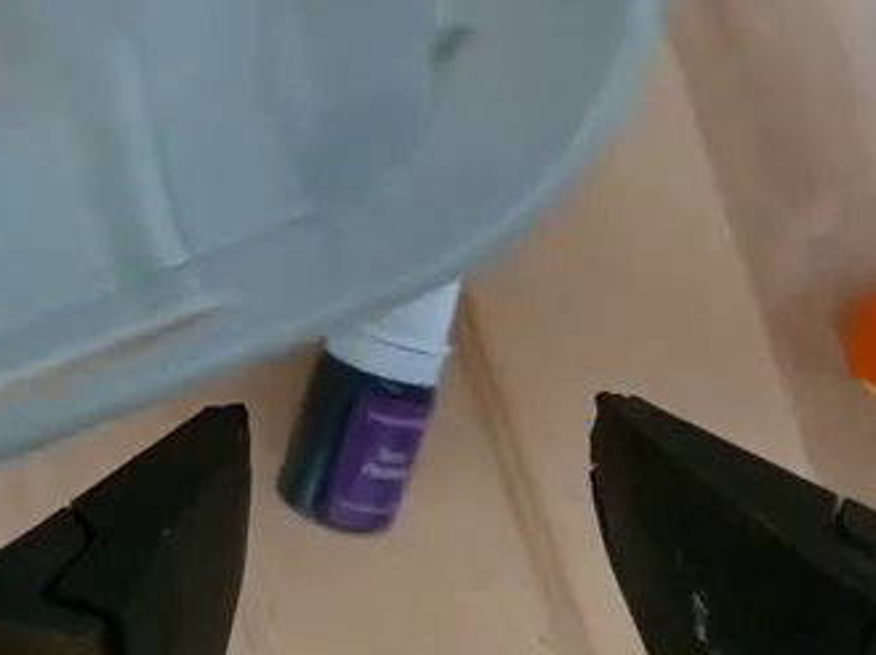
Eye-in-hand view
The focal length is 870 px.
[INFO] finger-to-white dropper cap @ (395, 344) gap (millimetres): 19
